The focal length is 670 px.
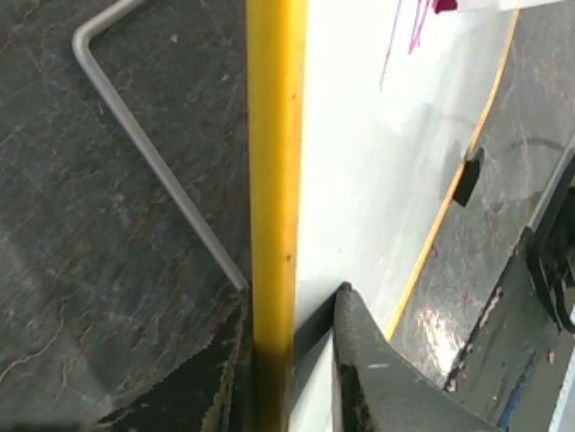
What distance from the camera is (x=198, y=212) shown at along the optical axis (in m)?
0.234

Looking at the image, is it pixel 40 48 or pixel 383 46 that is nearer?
pixel 383 46

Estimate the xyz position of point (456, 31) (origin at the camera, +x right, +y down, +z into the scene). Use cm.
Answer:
(4.7, -5.1, 18.5)

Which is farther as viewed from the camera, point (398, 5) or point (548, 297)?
point (548, 297)

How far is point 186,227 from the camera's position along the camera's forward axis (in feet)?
0.756

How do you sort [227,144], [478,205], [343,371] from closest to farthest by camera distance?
[343,371] → [227,144] → [478,205]

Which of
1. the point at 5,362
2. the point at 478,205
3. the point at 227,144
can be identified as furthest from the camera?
the point at 478,205

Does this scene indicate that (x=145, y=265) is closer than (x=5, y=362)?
No

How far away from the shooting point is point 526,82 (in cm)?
52.6

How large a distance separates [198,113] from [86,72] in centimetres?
4.7

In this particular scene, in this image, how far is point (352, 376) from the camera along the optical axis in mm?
100

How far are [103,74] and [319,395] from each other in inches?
4.77

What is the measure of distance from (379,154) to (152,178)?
4.12 inches

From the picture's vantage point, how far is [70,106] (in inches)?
7.93

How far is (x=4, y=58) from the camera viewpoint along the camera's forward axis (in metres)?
0.187

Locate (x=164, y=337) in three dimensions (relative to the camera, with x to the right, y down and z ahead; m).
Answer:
(-0.040, 0.039, 0.217)

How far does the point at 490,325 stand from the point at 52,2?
0.317 metres

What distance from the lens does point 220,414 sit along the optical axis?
0.086 metres

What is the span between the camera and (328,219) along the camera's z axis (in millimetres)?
114

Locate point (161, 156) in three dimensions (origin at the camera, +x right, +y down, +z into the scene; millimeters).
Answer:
(-42, -20, 226)

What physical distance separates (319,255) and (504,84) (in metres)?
0.413

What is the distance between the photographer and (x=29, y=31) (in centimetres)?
19.4

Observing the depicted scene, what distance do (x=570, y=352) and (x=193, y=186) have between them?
391 millimetres
